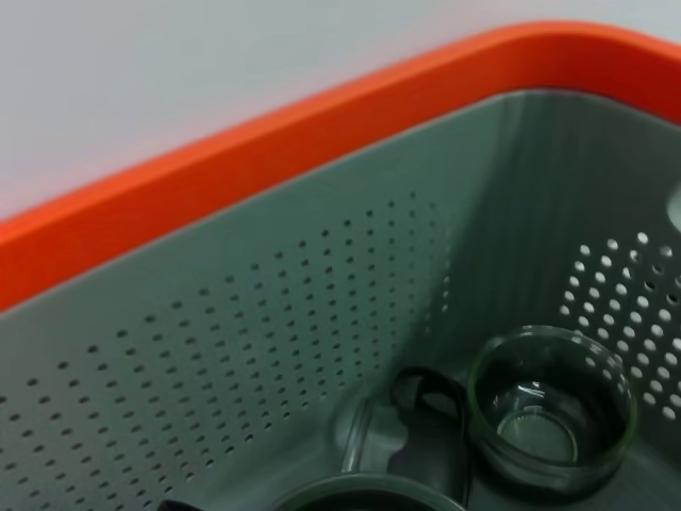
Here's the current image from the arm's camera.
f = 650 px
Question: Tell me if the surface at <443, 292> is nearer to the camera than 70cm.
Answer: yes

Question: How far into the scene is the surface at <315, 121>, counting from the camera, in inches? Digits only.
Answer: 8.4

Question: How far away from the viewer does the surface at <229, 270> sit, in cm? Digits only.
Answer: 22.9

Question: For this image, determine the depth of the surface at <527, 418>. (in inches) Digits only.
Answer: 13.1

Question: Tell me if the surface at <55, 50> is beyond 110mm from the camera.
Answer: yes

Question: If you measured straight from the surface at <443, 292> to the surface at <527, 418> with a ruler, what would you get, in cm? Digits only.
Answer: 8.2

